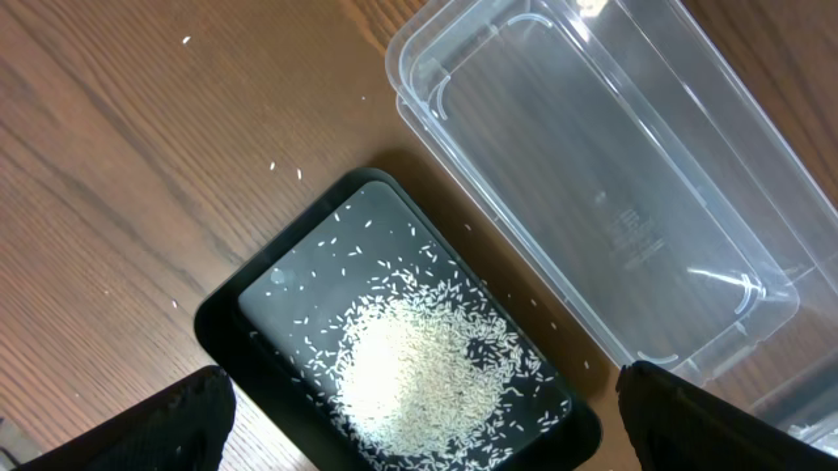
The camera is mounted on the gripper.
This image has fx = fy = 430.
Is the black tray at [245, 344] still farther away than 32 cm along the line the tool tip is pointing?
no
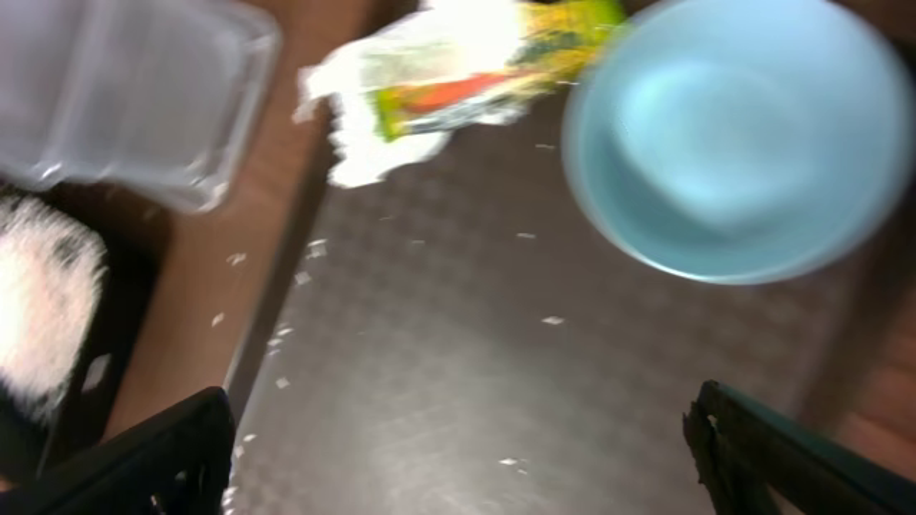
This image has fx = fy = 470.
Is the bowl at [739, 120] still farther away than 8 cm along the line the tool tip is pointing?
yes
